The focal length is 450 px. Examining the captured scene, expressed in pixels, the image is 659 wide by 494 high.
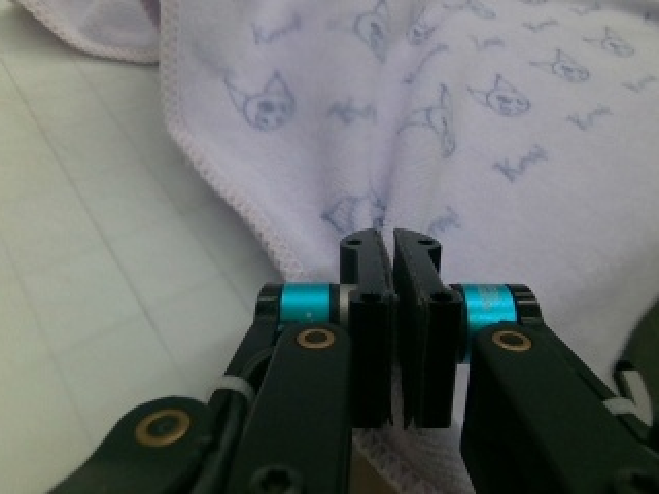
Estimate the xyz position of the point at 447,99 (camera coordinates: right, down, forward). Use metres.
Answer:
(0.044, -0.055, 0.165)

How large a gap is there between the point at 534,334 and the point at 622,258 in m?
0.090

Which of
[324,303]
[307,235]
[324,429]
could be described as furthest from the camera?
[307,235]

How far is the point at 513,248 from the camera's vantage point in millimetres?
123

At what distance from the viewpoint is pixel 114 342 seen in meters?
0.100

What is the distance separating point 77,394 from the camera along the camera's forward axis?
3.61 inches

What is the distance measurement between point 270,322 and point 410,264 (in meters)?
0.028

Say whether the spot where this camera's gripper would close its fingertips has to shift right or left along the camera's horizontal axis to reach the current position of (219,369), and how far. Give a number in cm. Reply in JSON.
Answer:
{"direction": "left", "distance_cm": 3.8}

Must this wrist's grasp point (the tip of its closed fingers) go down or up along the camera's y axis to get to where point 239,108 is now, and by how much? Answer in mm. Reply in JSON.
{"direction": "up", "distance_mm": 45}

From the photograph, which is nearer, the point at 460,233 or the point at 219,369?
the point at 219,369

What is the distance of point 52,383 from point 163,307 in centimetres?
2.6

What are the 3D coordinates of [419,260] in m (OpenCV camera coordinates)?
(0.017, 0.003, 0.085)

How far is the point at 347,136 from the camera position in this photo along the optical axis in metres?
0.128

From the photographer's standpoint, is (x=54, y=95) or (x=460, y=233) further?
(x=54, y=95)

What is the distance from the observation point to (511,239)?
125mm

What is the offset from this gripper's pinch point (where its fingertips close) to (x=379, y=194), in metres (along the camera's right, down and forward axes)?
(0.000, -0.021, 0.009)

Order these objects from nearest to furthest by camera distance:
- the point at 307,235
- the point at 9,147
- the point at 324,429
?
1. the point at 324,429
2. the point at 307,235
3. the point at 9,147

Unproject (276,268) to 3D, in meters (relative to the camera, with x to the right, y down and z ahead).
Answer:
(-0.012, 0.005, 0.100)

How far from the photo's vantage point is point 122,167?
13.2 cm

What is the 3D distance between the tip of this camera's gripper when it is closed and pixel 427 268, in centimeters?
3.0

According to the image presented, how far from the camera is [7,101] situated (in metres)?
0.141

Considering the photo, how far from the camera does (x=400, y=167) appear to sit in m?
0.129

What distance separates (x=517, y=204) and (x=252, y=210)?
0.084 metres

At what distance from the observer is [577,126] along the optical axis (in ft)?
0.577

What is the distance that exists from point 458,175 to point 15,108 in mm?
139

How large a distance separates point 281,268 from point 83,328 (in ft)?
0.152

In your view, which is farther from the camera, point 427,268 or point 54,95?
point 54,95
